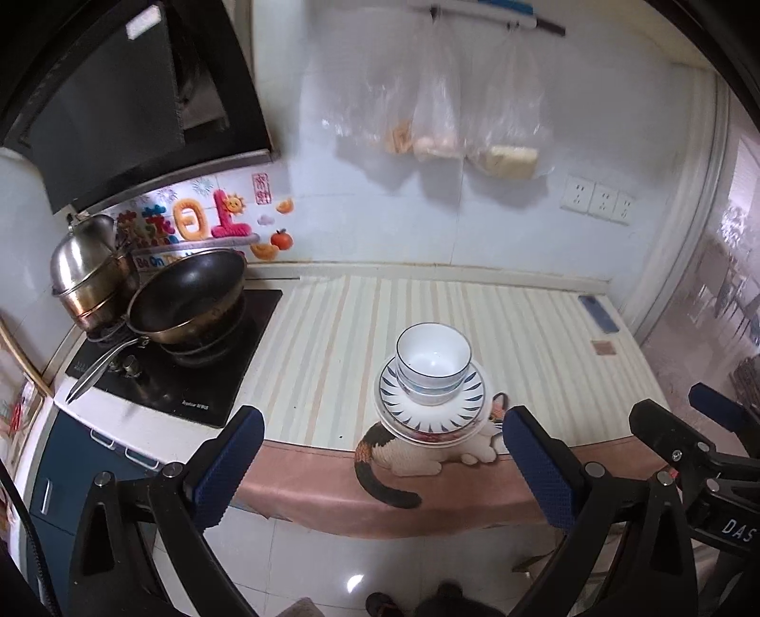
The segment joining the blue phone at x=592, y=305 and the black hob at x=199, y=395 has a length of 1.03 meters.
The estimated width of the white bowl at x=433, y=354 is 0.12 meters.
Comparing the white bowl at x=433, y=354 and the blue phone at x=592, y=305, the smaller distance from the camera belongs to the white bowl.
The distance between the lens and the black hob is 0.50 meters.
